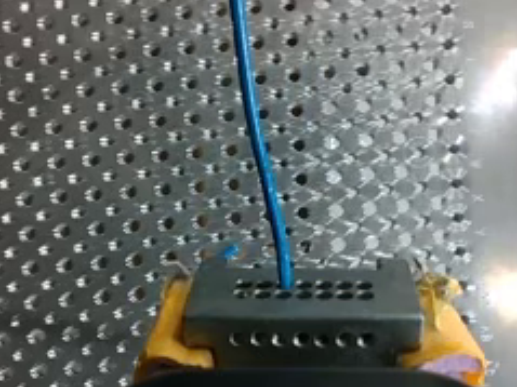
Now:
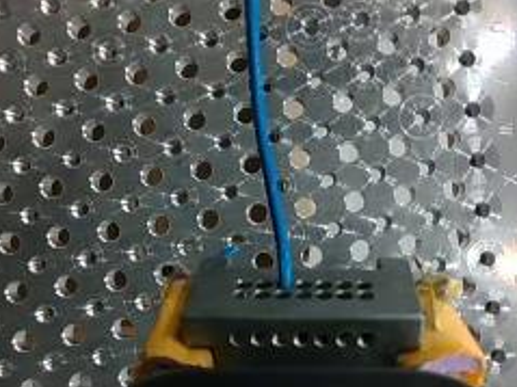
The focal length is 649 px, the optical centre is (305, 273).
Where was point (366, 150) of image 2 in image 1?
[379, 172]
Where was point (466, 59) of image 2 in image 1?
[451, 114]
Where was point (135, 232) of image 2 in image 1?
[217, 221]
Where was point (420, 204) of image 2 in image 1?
[415, 212]
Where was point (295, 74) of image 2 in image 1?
[333, 119]
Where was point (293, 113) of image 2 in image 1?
[330, 145]
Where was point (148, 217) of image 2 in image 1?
[227, 211]
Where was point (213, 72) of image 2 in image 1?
[277, 114]
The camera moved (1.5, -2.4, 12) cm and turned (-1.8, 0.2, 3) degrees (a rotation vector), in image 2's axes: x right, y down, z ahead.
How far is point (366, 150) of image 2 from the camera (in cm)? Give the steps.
Same point in image 1: (379, 172)
Lens distortion: small
Corrected for the turn = (379, 172) rotated by (1.8, -0.2, -3) degrees = (371, 147)
Disparity in x = 371 - 366 = 5 px, too small to triangulate
Depth by eye: about 27.2 cm
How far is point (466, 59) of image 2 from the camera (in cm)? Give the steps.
Same point in image 1: (451, 114)
Lens distortion: small
Corrected for the turn = (451, 114) rotated by (1.8, -0.2, -3) degrees = (441, 85)
Disparity in y = 85 - 59 = 26 px
Pixels from centre = 85 - 273 = -188 px
Depth = (focal length * move down - pixels from centre * move ahead) / disparity = (649 * (-2.4) - (-188) * 12) / 26 = (-1557.6 - (-2256)) / 26 = 698.4 / 26 = 26.9 cm
